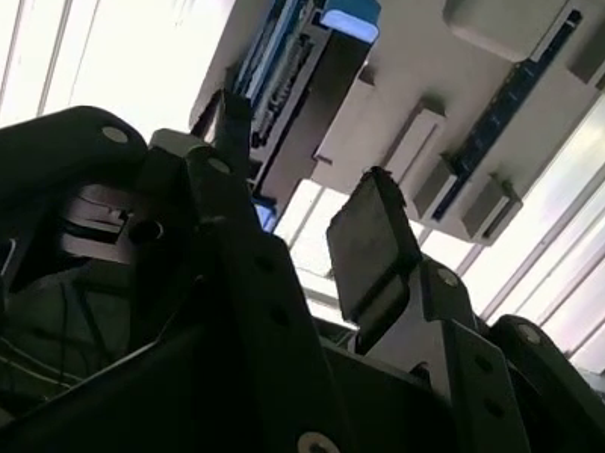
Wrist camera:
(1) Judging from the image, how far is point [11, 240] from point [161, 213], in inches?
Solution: 1.1 inches
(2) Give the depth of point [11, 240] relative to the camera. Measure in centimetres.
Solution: 8.4 centimetres
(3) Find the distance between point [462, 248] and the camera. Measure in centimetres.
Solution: 42.0 centimetres
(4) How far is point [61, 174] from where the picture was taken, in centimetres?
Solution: 8.9 centimetres
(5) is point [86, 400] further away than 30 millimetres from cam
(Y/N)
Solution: Y
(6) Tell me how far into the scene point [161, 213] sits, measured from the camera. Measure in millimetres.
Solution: 106 millimetres
